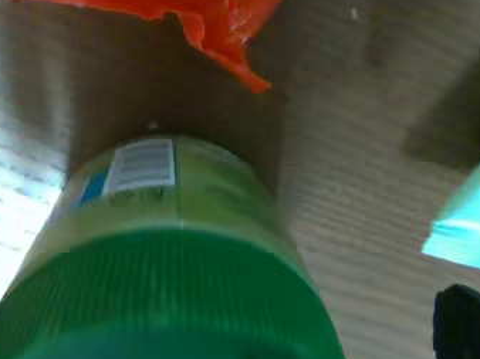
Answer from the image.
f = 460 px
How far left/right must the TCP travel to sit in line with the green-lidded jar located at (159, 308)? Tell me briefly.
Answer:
Best guess: 5 millimeters left.
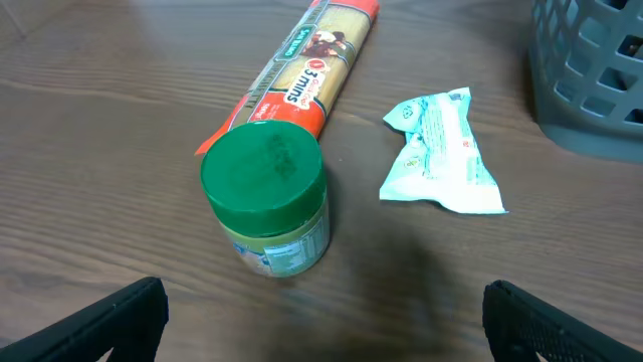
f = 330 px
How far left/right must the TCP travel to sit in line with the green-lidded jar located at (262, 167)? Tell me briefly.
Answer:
Best guess: 31 millimeters left.
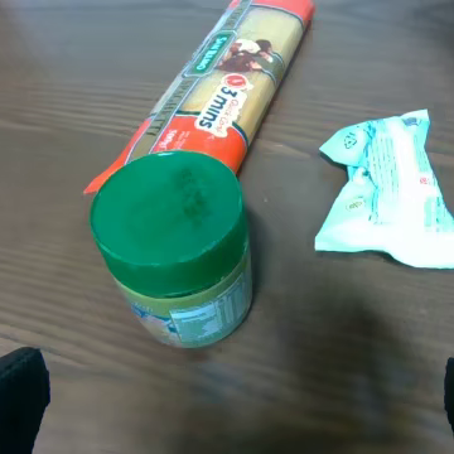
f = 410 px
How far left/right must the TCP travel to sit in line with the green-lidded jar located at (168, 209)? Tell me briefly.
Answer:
Best guess: 31 millimeters left.
